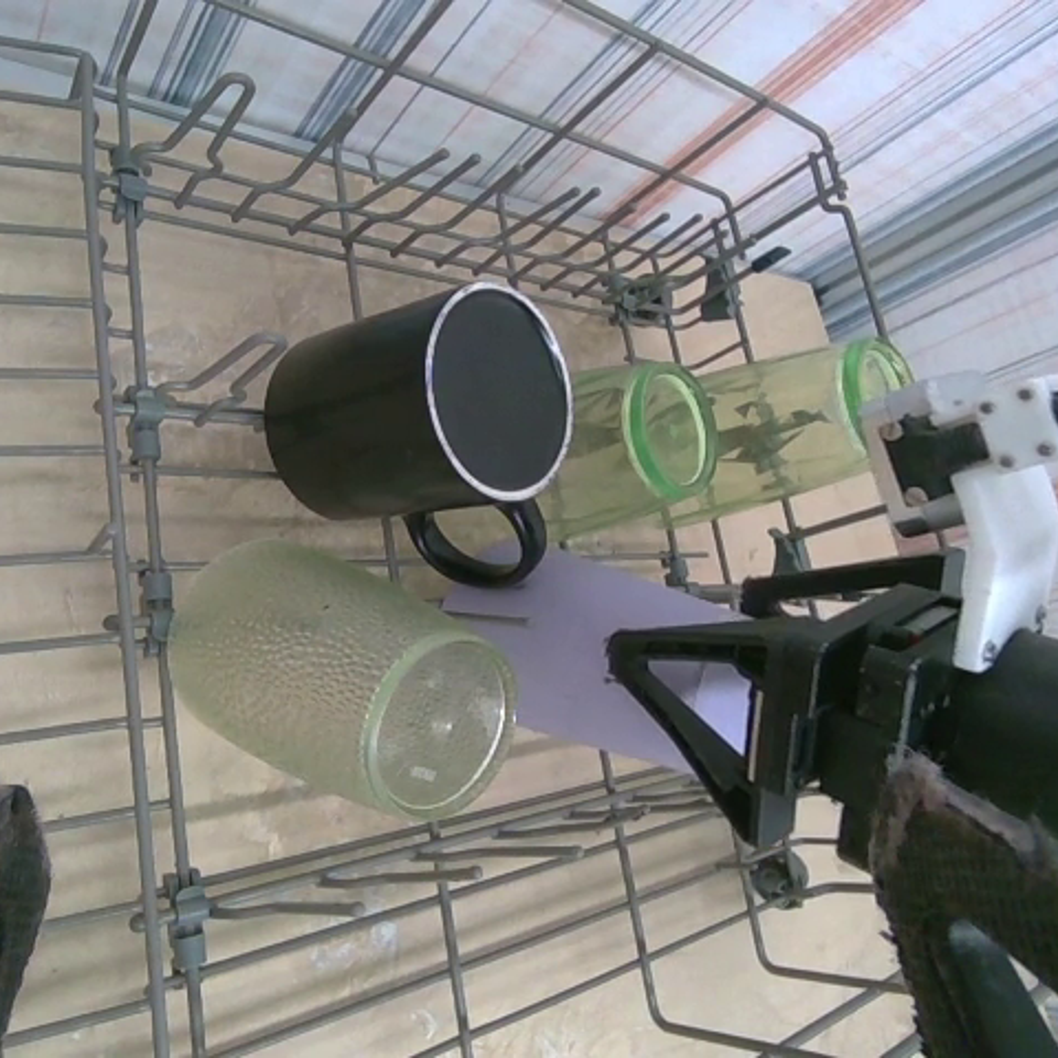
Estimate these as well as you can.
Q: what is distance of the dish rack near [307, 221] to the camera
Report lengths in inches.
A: 16.1in.
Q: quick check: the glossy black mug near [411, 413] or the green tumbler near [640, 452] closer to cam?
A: The glossy black mug.
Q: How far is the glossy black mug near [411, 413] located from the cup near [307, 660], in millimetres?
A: 90mm.
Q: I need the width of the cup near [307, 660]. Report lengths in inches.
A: 2.6in.
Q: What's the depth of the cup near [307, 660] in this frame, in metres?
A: 0.256m.
